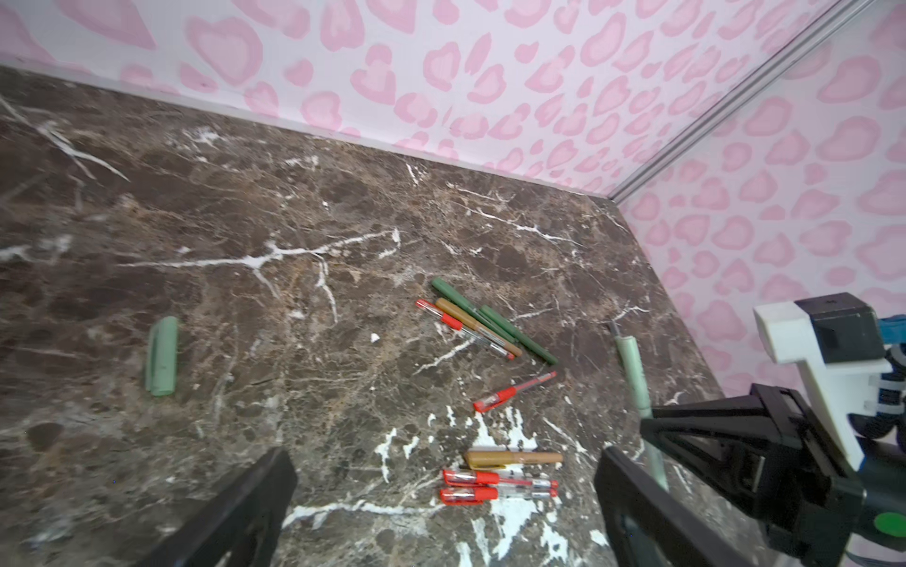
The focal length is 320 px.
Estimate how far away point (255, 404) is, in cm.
27.1
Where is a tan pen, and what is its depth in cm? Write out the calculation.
Location: (448, 308)
Opposite edges: (437, 300), (520, 355)
Apparent span = √((520 - 437)² + (355 - 300)²) = 100 px
Physical span ≈ 13.6 cm
Distance = focal length × physical span / apparent span = 320 × 13.6 / 100 = 43.5 cm
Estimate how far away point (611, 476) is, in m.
0.088
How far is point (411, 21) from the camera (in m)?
0.402
